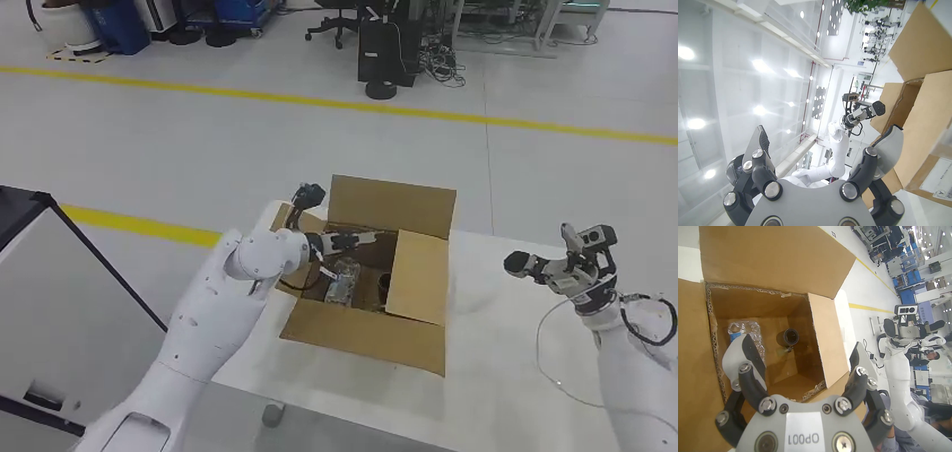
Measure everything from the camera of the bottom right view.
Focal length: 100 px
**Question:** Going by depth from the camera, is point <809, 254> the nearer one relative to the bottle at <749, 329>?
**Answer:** yes

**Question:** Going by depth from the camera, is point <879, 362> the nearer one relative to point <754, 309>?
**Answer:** no

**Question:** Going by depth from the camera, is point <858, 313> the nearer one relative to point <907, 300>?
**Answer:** yes

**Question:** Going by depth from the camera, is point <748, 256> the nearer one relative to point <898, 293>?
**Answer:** yes

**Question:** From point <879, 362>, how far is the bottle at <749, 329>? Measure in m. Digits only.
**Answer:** 3.30

